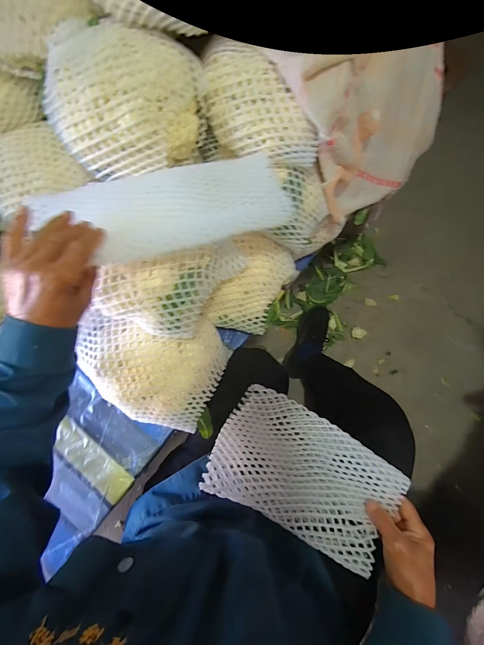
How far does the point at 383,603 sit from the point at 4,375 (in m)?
0.53

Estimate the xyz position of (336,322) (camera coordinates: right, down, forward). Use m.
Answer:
(0.345, 0.001, 1.021)

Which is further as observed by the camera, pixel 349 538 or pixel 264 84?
pixel 349 538

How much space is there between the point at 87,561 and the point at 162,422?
203mm

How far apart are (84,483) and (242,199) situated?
0.52 meters

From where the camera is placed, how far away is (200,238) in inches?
13.26

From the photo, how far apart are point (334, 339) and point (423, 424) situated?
388 mm

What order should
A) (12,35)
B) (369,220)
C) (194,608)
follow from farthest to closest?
(369,220) → (12,35) → (194,608)

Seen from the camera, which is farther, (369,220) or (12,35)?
(369,220)

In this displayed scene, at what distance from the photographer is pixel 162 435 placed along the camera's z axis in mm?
495

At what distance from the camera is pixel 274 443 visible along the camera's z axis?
1.549 ft

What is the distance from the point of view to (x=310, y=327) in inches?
35.12

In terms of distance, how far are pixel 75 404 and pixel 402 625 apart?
0.58 meters

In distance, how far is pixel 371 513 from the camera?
41.4 centimetres

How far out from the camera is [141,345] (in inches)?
16.65

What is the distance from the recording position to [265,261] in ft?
1.53

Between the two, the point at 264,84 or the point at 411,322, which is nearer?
the point at 264,84

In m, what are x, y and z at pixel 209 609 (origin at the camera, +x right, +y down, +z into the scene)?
(-0.026, 0.229, 0.224)

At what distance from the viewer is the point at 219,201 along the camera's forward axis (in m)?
0.36

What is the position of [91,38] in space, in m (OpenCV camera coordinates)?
(-0.191, -0.361, 0.356)

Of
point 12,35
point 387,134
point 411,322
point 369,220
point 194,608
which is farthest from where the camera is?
point 411,322

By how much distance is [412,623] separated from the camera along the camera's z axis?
34.2 cm

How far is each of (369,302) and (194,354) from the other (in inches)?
32.78
